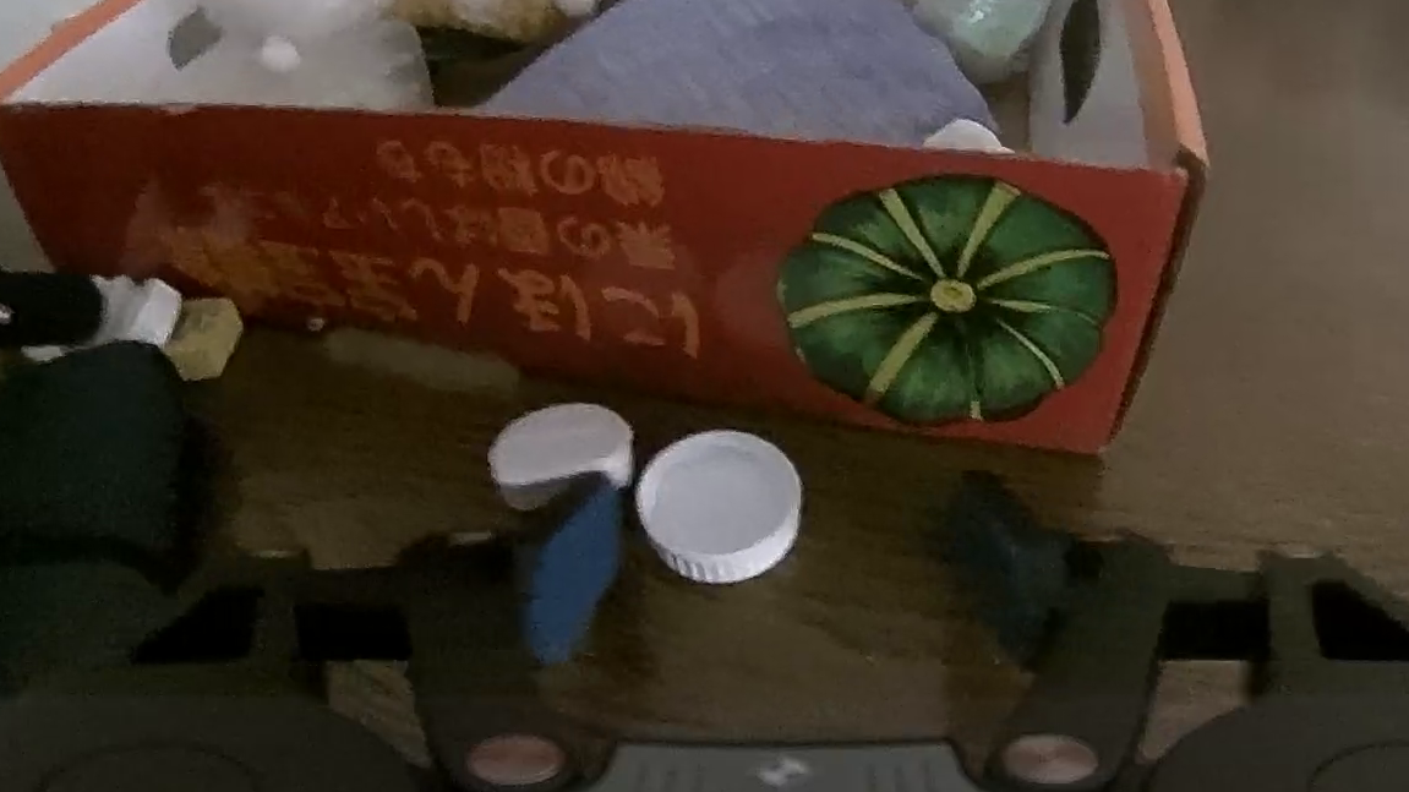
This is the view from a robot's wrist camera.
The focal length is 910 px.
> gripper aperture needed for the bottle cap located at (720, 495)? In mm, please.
30 millimeters.
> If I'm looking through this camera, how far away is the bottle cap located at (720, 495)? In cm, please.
16.7 centimeters.
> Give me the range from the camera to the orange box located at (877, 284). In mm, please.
159 millimeters.
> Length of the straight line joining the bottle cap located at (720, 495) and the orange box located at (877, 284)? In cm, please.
4.9 centimeters.
